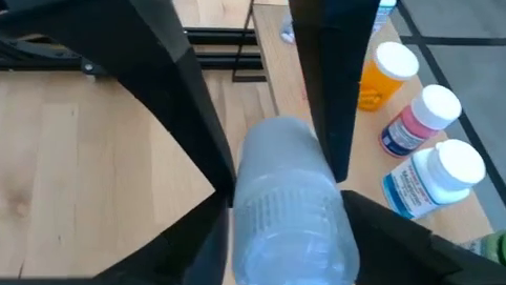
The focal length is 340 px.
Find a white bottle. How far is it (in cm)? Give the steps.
Location: (430, 183)
Endpoints: (387, 197), (481, 158)
Apparent span = √((481 - 387)² + (197 - 158)²) = 102 px
Physical span ≈ 8.6 cm
Depth = focal length × physical span / apparent span = 340 × 8.6 / 102 = 28.7 cm
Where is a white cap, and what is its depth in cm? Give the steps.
Location: (435, 104)
Endpoints: (420, 123), (452, 91)
Apparent span = √((452 - 420)² + (123 - 91)²) = 45 px
Physical span ≈ 3.8 cm
Depth = focal length × physical span / apparent span = 340 × 3.8 / 45 = 28.7 cm
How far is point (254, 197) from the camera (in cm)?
9.3
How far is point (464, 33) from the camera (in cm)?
207.9
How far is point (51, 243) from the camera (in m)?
0.389
